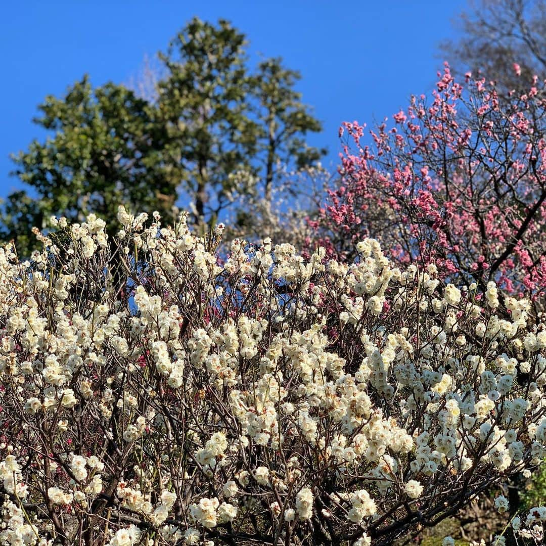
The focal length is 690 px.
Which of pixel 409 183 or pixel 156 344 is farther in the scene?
pixel 409 183

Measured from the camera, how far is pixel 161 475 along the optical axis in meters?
4.28

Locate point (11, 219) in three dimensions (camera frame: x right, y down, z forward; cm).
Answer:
(-662, -135, 1744)

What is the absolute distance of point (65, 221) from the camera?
5617 millimetres

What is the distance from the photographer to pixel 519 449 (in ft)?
11.3

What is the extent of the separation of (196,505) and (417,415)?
4.67 ft

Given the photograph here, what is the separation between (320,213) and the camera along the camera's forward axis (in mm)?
11617

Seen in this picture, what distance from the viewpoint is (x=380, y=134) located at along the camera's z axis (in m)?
8.47

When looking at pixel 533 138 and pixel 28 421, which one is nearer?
pixel 28 421

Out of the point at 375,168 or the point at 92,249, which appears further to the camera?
the point at 375,168

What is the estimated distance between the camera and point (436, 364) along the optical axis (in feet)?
14.6

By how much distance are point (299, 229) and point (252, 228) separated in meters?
1.76

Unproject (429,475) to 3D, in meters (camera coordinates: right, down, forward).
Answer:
(0.85, 1.10, 3.74)

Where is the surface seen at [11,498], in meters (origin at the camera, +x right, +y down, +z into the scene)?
(-1.72, 1.48, 4.52)

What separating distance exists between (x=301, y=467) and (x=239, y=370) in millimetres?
658

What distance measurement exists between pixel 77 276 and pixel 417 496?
3529 mm

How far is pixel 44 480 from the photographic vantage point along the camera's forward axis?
4.07 metres

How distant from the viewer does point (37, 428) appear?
3.82 m

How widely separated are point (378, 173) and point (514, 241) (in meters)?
1.94

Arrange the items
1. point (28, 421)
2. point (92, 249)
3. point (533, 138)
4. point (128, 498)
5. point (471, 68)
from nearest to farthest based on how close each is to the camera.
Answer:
point (128, 498)
point (28, 421)
point (92, 249)
point (533, 138)
point (471, 68)

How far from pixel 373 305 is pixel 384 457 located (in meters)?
1.04

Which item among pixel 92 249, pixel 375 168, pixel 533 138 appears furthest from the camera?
pixel 375 168

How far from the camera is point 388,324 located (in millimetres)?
5262
